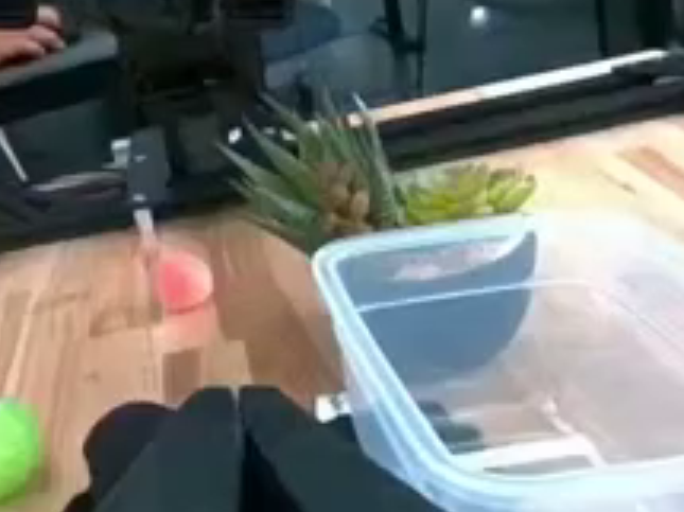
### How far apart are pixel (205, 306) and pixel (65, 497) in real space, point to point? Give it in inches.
7.4 inches

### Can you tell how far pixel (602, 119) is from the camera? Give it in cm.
80.5 centimeters

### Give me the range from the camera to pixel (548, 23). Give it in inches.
130.0 inches

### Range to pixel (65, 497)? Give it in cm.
43.5 centimeters

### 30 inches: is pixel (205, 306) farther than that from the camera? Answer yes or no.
no

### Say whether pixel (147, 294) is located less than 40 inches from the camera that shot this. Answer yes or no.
yes

